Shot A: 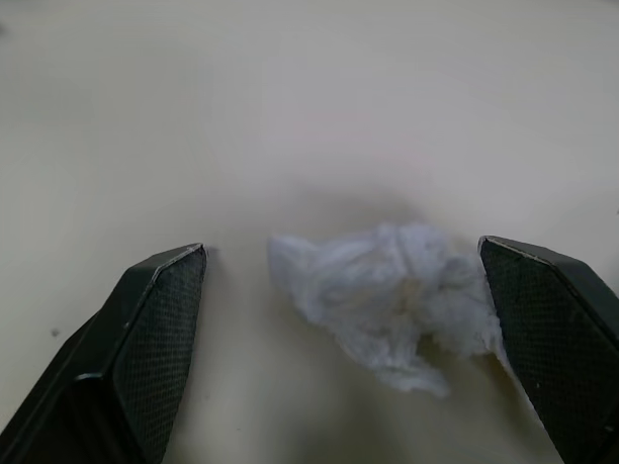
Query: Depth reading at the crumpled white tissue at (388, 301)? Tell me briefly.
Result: Close to 0.084 m.
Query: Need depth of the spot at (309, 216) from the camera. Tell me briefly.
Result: Roughly 0.113 m.
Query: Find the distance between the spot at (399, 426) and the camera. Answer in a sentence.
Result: Its depth is about 0.084 m.
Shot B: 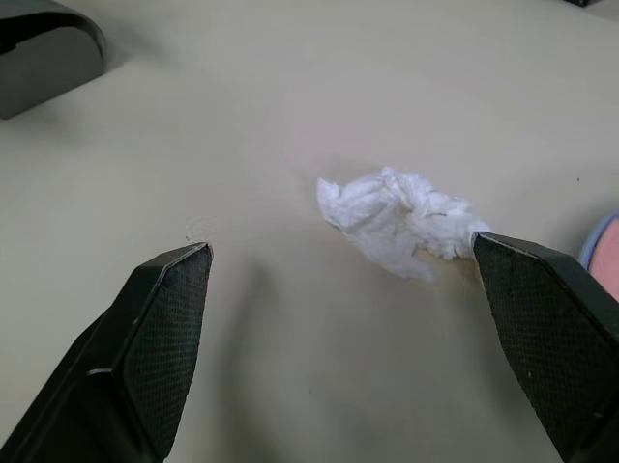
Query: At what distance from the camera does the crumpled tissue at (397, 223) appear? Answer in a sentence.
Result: It's 0.129 m away.
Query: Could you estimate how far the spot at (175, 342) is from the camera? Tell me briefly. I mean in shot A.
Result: Around 0.078 m.
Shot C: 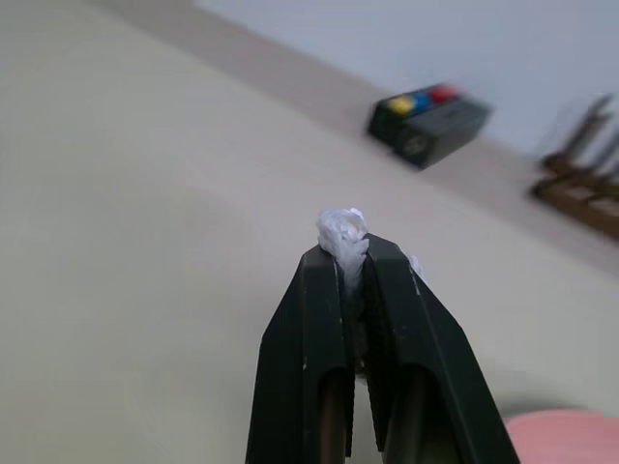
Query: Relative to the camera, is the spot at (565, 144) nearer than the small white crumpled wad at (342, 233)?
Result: no
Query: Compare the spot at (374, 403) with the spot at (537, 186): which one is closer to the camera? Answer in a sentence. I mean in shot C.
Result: The spot at (374, 403) is closest.
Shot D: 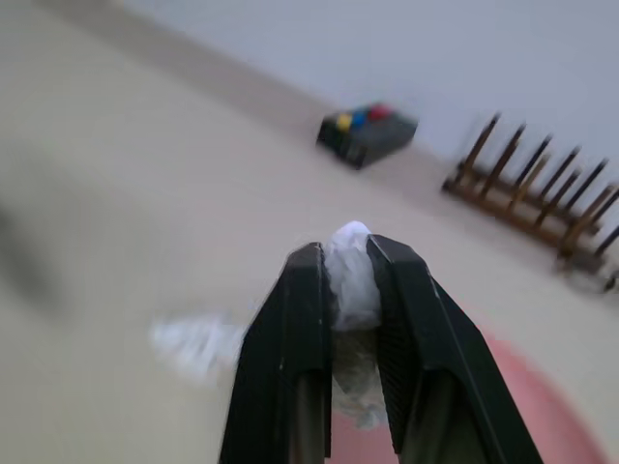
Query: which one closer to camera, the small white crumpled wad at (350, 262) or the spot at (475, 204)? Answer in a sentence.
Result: That's the small white crumpled wad at (350, 262).
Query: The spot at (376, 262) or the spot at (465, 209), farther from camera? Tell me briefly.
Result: The spot at (465, 209), I'd say.
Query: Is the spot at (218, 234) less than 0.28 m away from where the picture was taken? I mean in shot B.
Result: yes
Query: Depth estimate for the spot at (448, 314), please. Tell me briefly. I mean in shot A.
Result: Depth: 0.086 m.
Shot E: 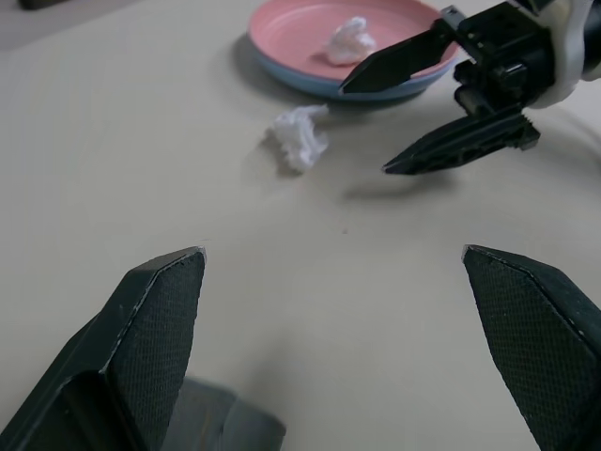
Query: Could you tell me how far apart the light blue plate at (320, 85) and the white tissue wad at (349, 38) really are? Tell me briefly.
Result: Looks like 0.065 m.
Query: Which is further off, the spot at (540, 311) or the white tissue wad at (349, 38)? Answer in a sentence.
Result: I think the white tissue wad at (349, 38).
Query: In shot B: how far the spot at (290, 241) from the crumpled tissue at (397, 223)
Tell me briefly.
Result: Roughly 0.038 m.
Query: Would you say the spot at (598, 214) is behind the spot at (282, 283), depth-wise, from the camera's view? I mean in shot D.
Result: yes
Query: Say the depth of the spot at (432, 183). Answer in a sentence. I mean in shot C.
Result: The depth is 0.365 m.
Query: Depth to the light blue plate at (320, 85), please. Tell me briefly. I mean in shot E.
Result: Roughly 0.292 m.
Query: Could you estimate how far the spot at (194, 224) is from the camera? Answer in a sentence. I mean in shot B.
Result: I'd say 0.140 m.
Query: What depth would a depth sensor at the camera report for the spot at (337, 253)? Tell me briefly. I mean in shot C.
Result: 0.082 m.
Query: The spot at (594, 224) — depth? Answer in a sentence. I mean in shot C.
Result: I'd estimate 0.377 m.
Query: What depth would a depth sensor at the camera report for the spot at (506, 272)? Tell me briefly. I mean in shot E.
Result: Estimated at 0.082 m.
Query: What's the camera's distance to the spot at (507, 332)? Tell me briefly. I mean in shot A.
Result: Estimated at 0.083 m.
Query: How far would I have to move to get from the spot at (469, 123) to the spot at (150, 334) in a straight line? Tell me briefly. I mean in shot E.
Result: Roughly 0.195 m.
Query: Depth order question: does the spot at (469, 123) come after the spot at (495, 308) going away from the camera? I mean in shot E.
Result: yes
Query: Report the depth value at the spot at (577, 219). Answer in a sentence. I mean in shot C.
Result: Its depth is about 0.378 m.
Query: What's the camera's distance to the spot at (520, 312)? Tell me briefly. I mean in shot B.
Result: Close to 0.078 m.
